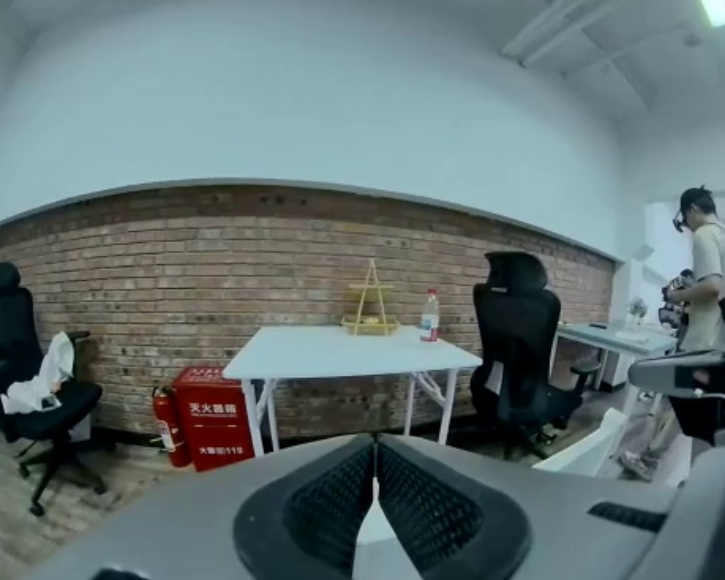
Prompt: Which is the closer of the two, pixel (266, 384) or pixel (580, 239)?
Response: pixel (266, 384)

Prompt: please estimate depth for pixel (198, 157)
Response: around 90.8 cm

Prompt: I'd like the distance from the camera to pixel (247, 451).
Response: around 95.2 cm

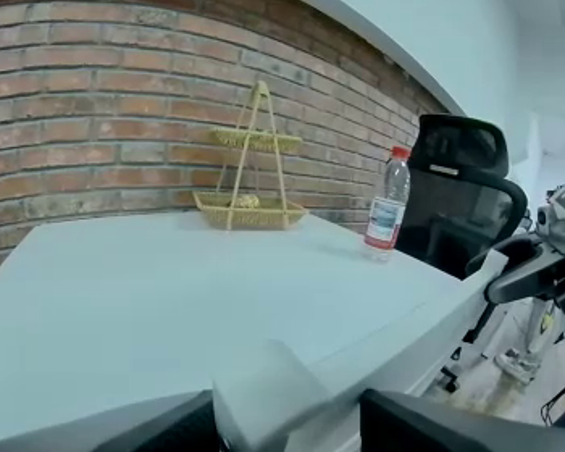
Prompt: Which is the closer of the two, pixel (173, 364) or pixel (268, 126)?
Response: pixel (173, 364)

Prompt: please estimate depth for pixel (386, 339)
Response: around 9.7 cm

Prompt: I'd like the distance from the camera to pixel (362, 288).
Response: around 35.7 cm

